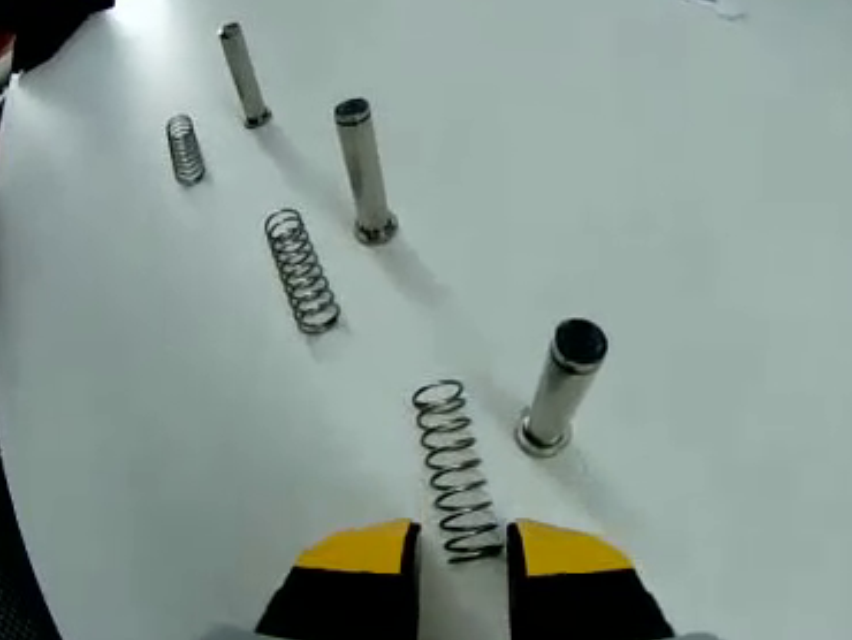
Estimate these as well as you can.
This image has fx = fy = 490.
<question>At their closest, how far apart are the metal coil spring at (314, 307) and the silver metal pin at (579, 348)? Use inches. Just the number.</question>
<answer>3</answer>
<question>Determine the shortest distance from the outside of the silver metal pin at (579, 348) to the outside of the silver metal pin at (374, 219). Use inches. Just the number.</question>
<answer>3</answer>
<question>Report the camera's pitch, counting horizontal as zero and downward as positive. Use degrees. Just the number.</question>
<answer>59</answer>
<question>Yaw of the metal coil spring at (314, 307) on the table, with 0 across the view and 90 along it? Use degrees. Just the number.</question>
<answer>65</answer>
